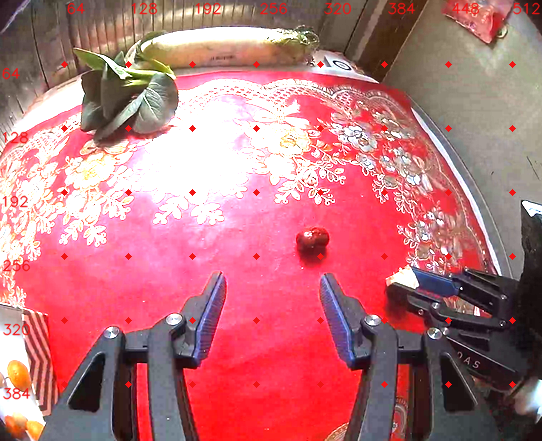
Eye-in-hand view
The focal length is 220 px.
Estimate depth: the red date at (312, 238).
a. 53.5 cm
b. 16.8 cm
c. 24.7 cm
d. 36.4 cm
b.
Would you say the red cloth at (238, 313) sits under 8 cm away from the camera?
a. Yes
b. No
b.
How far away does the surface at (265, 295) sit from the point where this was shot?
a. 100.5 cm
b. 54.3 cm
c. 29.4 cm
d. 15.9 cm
d.
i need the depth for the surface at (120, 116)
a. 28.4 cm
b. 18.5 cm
b.
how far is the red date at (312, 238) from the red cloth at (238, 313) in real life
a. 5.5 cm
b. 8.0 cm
b.
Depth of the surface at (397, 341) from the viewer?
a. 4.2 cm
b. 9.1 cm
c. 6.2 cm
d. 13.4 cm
c.
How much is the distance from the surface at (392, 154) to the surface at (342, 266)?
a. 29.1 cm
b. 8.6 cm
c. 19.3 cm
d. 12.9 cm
c.
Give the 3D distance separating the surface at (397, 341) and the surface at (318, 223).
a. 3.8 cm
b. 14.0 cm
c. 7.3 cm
b.
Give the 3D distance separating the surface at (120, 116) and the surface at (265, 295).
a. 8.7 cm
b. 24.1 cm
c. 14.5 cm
b.
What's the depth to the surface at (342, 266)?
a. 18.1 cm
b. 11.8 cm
a.
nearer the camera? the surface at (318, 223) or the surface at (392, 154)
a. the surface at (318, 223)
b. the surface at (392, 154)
a.
